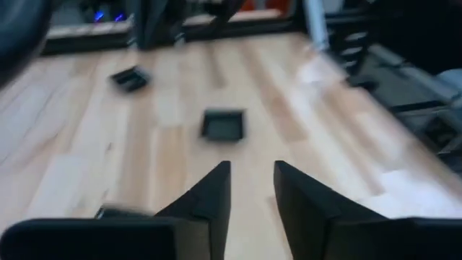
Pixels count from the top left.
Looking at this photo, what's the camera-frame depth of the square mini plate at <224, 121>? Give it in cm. I'd say 35.1 cm.
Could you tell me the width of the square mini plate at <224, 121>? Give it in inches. Somewhere near 2.3 in.
